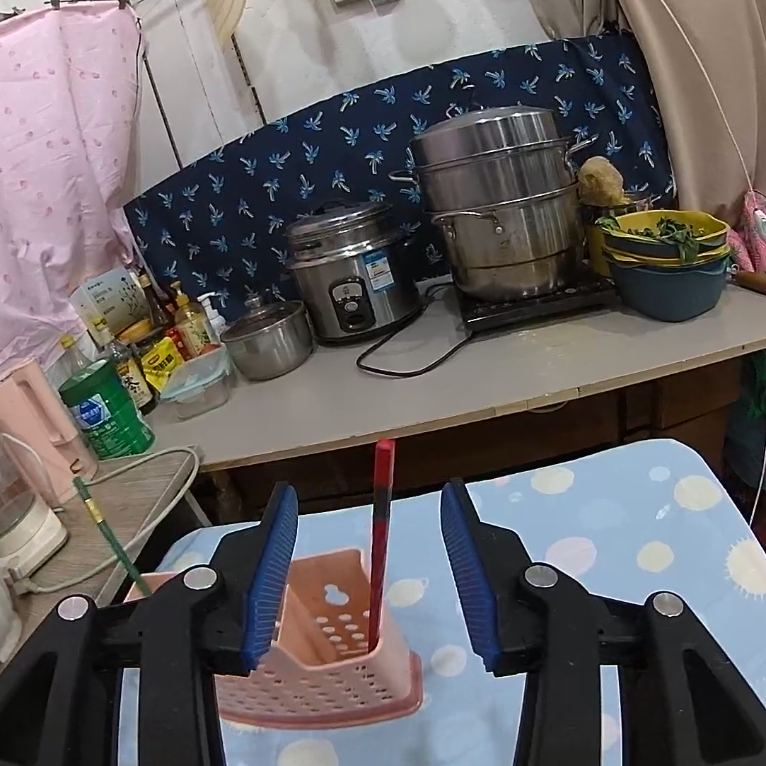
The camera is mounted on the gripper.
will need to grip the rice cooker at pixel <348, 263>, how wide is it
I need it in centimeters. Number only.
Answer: 22.1
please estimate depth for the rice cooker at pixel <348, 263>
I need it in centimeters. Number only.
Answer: 79.8
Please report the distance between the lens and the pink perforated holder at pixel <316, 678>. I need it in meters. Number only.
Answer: 0.233
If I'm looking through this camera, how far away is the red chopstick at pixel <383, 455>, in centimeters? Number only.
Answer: 14.8
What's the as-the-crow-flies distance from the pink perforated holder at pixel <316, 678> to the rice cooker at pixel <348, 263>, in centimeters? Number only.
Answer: 70.2
